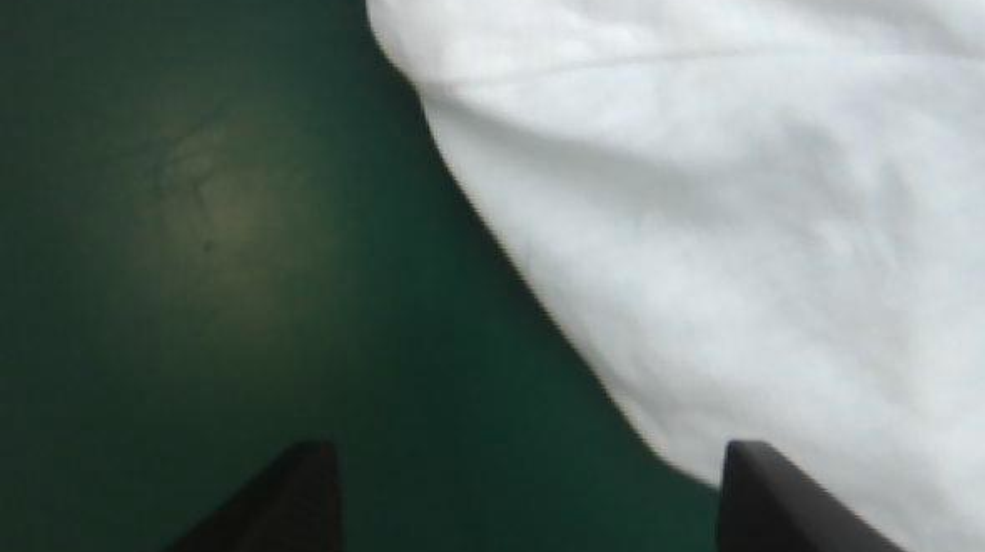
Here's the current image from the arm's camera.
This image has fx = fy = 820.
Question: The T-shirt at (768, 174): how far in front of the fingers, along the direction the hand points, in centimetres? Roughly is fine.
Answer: 6 cm from the fingertips.

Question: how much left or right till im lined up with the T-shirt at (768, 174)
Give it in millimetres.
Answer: Looks like 47 mm to the right.

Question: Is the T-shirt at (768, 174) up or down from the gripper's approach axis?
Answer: It's up.

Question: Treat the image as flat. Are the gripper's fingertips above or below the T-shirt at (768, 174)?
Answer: The gripper's fingertips appear below the T-shirt at (768, 174) in the image.

